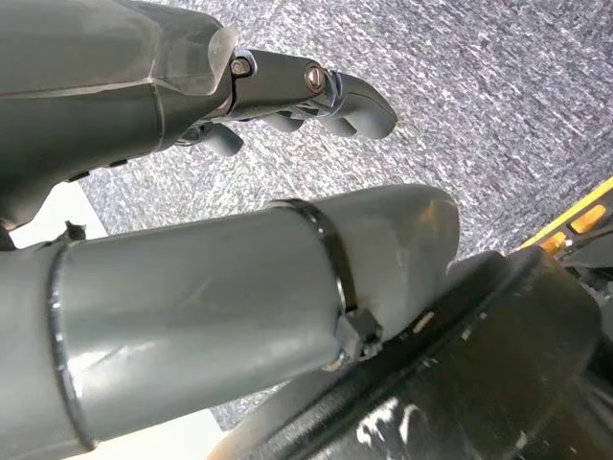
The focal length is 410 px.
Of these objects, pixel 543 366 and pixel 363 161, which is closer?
pixel 543 366

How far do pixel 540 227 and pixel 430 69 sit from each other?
293 mm

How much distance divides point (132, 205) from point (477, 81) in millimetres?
1012

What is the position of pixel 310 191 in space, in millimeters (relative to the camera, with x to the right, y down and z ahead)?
(7, -79, 844)

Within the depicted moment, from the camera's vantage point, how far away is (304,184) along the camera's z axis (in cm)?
85.1

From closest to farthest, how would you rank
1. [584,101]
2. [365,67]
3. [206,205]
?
[584,101], [365,67], [206,205]

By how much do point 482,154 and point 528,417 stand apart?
2.082 feet

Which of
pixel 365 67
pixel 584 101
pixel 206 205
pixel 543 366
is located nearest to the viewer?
pixel 543 366

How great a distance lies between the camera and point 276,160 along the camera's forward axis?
0.884m

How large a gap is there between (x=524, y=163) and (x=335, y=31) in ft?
1.303

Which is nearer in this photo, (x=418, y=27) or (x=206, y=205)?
(x=418, y=27)

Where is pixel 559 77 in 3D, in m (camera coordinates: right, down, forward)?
(0.339, -0.205, 0.564)

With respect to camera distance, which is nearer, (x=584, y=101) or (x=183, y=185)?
(x=584, y=101)

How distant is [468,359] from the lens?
6.8 cm

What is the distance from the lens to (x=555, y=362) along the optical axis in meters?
0.071

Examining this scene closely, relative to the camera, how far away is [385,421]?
0.064m

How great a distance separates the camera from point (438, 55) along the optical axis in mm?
651

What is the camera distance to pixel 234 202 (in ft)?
3.213

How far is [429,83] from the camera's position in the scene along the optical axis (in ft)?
2.185

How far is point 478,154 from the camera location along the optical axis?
642mm

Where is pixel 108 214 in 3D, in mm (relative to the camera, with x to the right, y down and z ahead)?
(-659, -52, 1343)

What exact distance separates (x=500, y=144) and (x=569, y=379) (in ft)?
2.034
